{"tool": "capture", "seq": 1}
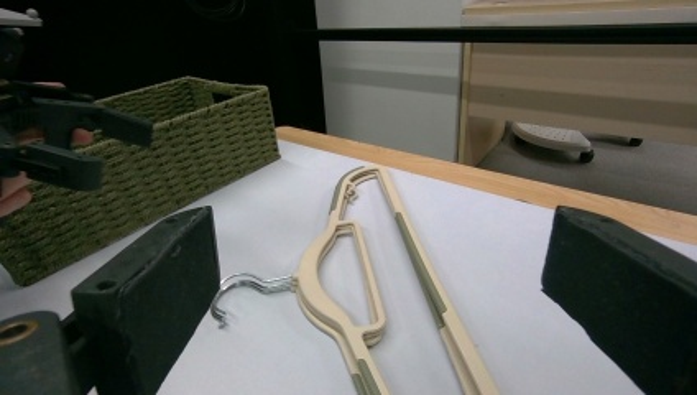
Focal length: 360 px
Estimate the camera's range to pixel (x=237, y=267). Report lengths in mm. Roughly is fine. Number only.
382
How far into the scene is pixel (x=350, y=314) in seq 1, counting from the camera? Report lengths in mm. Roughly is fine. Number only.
312
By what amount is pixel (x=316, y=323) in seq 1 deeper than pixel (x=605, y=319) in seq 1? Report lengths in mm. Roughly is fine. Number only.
230
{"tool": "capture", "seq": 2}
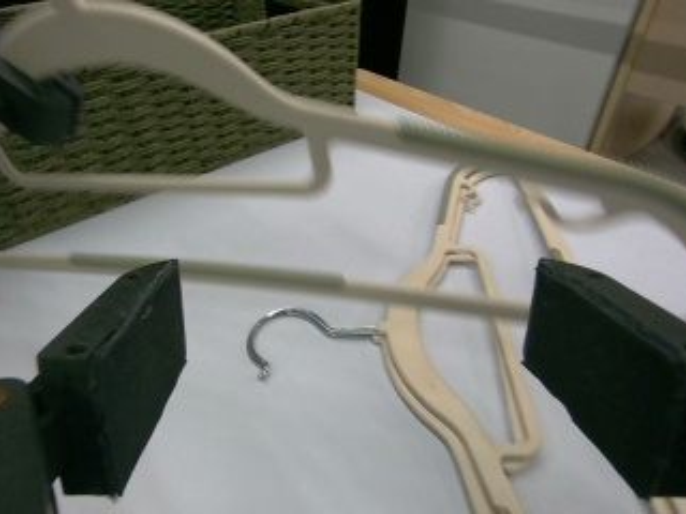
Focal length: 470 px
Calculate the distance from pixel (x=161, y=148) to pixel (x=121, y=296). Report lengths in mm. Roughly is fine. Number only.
352
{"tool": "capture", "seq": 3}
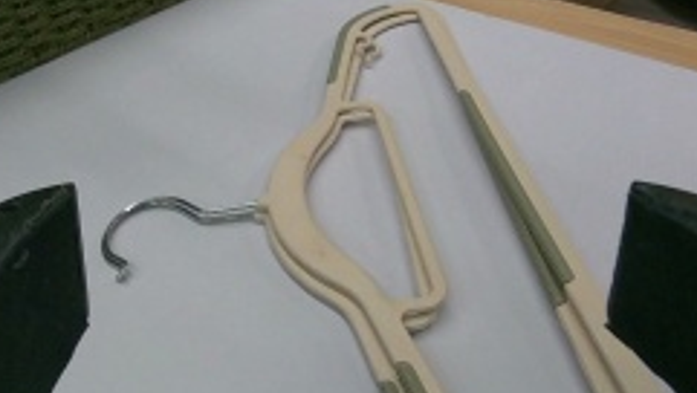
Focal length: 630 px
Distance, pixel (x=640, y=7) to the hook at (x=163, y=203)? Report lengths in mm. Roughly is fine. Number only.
1827
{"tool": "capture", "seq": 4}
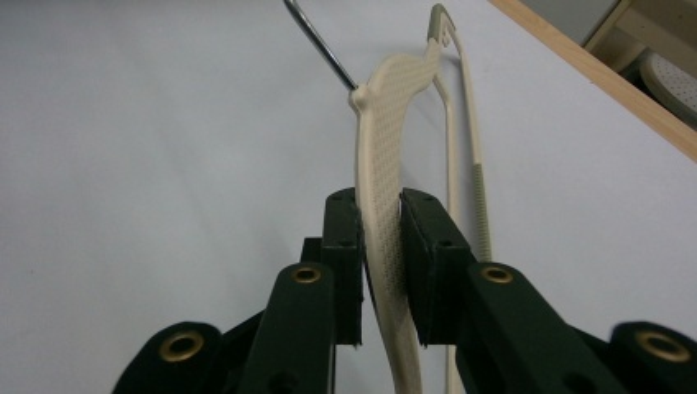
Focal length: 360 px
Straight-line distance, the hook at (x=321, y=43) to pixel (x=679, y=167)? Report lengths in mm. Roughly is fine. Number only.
291
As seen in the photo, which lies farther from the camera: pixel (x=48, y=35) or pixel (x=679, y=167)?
pixel (x=679, y=167)
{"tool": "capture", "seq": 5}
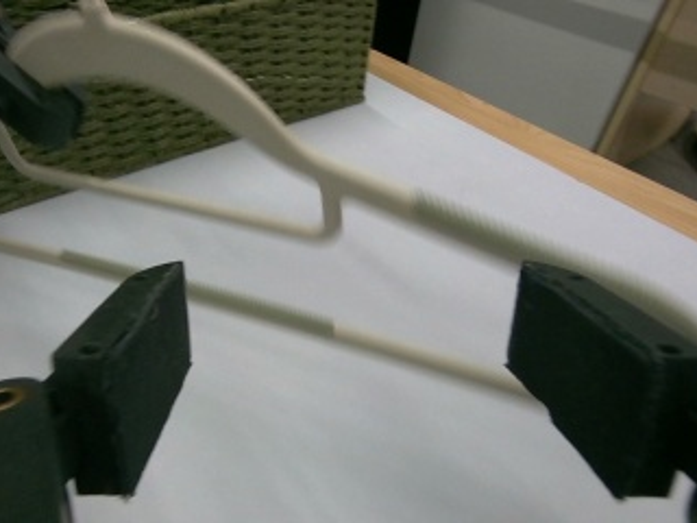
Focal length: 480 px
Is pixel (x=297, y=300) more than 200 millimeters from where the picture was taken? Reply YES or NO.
YES
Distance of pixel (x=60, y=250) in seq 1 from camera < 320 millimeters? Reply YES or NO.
NO
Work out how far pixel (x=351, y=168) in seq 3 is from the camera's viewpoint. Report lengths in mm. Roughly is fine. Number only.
339
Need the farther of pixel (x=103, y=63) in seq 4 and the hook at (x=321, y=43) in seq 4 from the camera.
hook at (x=321, y=43) in seq 4
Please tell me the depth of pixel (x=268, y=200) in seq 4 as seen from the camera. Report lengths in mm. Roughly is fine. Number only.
189
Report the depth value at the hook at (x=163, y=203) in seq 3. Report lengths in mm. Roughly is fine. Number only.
321
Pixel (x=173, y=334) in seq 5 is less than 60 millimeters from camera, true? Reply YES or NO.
NO
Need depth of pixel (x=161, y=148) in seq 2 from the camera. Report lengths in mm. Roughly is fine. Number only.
393
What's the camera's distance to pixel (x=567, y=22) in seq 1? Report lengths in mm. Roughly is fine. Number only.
1135
